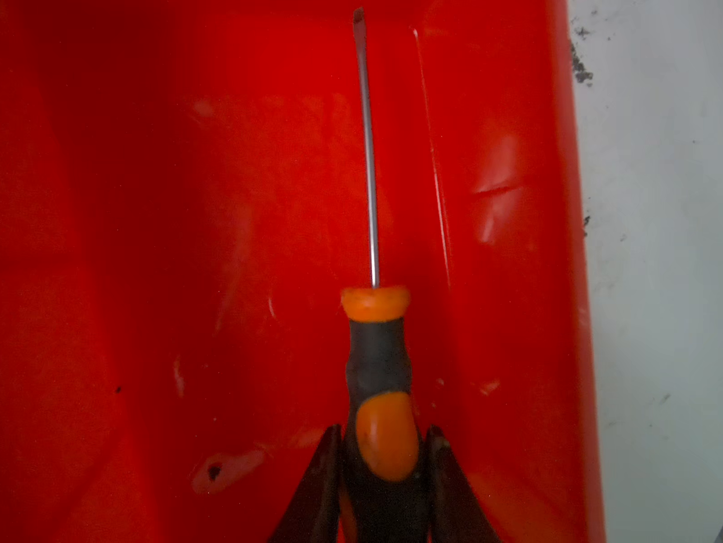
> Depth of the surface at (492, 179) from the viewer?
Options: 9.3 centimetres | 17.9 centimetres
9.3 centimetres
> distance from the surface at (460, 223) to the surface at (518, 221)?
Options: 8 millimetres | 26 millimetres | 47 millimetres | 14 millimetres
26 millimetres
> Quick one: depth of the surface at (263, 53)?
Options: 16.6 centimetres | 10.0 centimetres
10.0 centimetres
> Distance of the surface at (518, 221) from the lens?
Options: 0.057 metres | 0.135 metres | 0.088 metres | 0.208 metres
0.088 metres
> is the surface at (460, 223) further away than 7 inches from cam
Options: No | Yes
No
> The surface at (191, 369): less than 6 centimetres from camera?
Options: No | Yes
No
